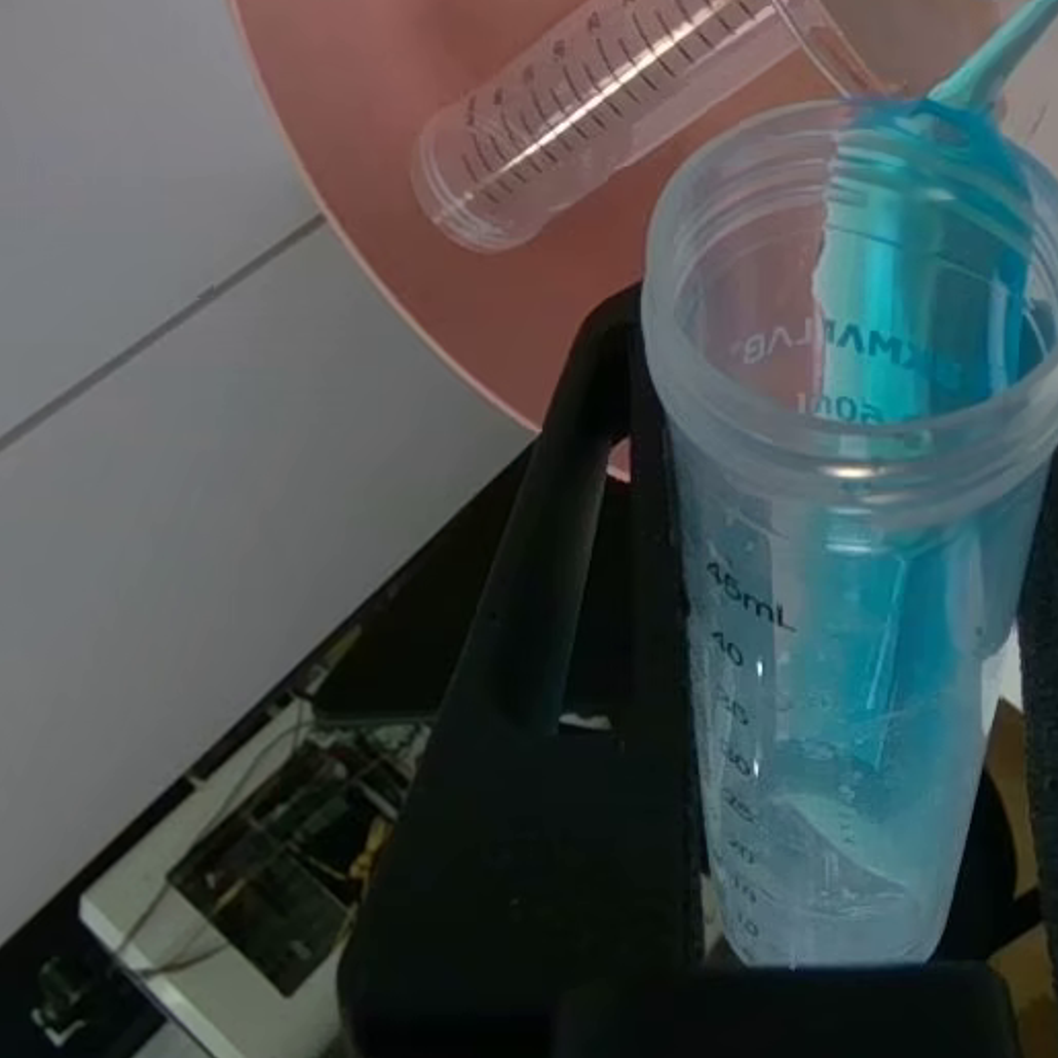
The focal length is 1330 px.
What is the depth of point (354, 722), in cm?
93.6
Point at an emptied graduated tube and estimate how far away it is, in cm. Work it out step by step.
Pixel: (670, 38)
Endpoints: (548, 29), (644, 153)
Size in the image = √((644 − 548)² + (153 − 29)²) = 157 px
Real size ≈ 2.8 cm
Distance = focal length × real size / size in the image = 1330 × 2.8 / 157 = 23.7 cm
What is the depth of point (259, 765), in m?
2.44
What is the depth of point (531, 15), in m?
0.28
